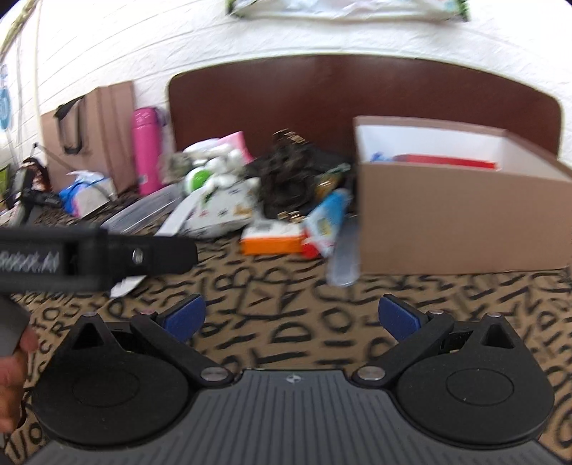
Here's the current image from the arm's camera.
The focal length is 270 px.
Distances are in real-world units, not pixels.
point-to-point distance point (448, 283)–point (207, 101) - 51.3 centimetres.
camera range to point (294, 221) - 31.8 centimetres.
farther of point (77, 199) and point (448, 283) - Point (77, 199).
more remote of point (207, 101) and point (181, 280) - Point (207, 101).
distance from point (294, 221) to point (397, 261) - 13.0 centimetres.
point (346, 360) z distance from camera - 17.5 centimetres.
